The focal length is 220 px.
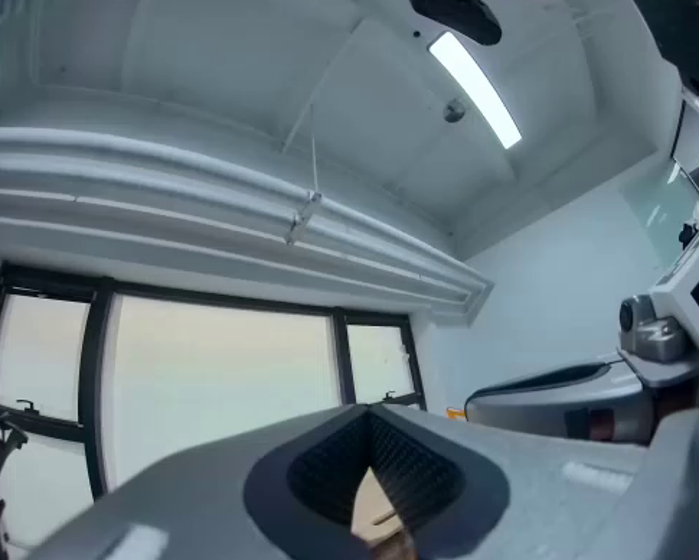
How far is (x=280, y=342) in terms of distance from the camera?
1.512 metres

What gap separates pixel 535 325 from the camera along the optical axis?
1.934 meters

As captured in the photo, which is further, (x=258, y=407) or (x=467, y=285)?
(x=467, y=285)

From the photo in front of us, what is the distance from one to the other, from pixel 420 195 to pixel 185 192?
8.285 feet

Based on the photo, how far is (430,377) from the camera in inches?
75.44

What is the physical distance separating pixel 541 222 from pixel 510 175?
29.52 inches

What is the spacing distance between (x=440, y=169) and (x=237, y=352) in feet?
8.914

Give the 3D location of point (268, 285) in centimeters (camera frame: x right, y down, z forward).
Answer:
(-50.6, 2.8, 132.9)

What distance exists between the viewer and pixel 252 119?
1.595 meters

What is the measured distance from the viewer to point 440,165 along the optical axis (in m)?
2.243

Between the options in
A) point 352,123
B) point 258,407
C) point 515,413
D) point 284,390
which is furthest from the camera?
point 352,123

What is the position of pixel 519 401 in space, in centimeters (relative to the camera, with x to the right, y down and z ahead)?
(9.4, 6.7, 9.0)

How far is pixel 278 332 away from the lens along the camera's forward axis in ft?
5.041

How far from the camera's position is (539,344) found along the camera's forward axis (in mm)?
1852

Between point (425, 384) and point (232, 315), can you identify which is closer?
point (232, 315)

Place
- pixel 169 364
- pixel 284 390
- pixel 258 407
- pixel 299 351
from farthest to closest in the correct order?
pixel 299 351 > pixel 284 390 > pixel 258 407 > pixel 169 364

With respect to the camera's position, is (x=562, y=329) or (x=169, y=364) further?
(x=562, y=329)

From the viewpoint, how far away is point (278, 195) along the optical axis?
3.188ft

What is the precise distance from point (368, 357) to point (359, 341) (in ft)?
0.529

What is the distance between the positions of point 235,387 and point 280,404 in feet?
1.039

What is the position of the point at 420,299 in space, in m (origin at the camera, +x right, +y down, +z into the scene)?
(0.715, 0.194, 2.123)

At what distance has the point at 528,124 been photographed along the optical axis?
1.764m

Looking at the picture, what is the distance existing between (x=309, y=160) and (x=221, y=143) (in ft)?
2.586
